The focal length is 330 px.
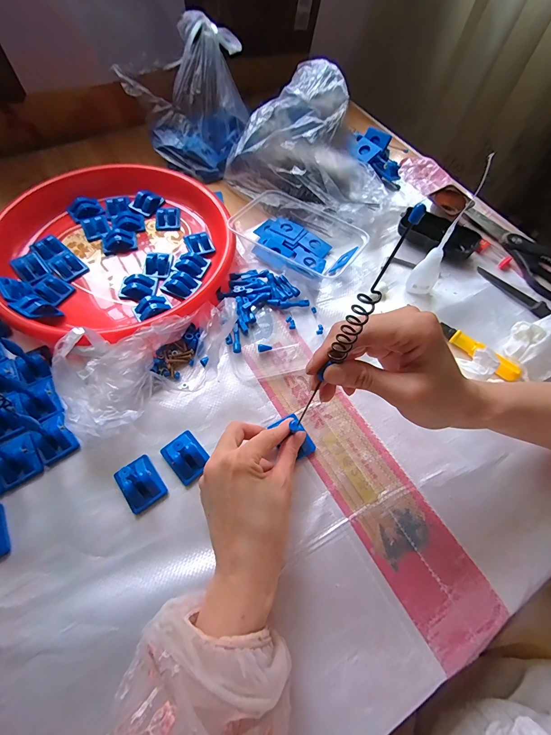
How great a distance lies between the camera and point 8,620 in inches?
10.20

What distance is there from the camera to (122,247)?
445 millimetres

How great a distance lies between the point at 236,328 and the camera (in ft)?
1.280

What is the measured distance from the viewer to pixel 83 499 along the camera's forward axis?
0.303 m

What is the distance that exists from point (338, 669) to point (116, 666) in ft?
0.547

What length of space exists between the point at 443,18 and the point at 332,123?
2.172 ft

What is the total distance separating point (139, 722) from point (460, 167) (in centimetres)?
140.4

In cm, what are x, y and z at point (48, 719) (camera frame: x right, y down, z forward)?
(-15.7, 24.4, 23.0)

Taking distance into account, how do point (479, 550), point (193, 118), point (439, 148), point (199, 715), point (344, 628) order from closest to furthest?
point (199, 715)
point (344, 628)
point (479, 550)
point (193, 118)
point (439, 148)

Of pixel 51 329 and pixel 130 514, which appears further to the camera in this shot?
pixel 51 329

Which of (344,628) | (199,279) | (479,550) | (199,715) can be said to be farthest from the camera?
(199,279)

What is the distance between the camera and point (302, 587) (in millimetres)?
277

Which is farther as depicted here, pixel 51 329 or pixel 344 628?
pixel 51 329

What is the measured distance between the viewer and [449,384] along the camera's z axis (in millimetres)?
226

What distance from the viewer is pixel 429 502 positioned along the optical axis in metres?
0.316

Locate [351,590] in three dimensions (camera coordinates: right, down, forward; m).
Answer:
(0.064, 0.188, 0.280)

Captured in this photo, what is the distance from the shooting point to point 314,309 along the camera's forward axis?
0.416 m

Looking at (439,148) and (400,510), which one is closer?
(400,510)

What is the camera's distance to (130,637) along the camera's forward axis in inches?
10.05

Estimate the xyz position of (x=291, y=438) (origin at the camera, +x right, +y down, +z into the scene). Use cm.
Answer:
(1.5, 6.7, 31.3)

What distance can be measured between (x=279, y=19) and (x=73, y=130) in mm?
412

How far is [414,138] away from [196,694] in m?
1.297

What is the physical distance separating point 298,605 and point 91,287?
16.55 inches
